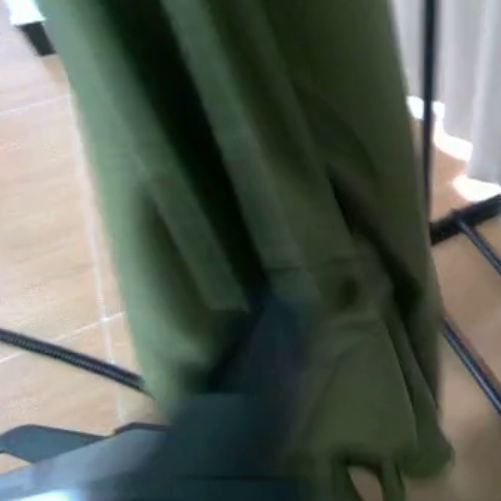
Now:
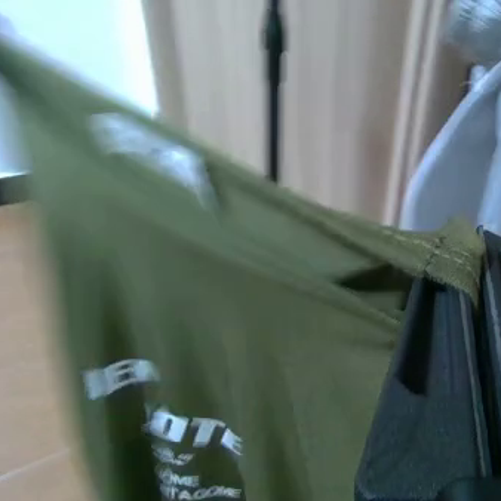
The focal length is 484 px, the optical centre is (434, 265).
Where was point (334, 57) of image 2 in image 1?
out of view
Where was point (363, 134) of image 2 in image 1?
out of view
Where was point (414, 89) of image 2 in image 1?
out of view
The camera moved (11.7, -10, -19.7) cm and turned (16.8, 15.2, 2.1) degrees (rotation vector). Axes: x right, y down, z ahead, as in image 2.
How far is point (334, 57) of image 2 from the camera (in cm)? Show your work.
In image 1: out of view, so can't triangulate
Depth by eye ≈ 71.8 cm
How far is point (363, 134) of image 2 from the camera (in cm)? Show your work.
In image 1: out of view, so can't triangulate
Depth by eye ≈ 73.9 cm
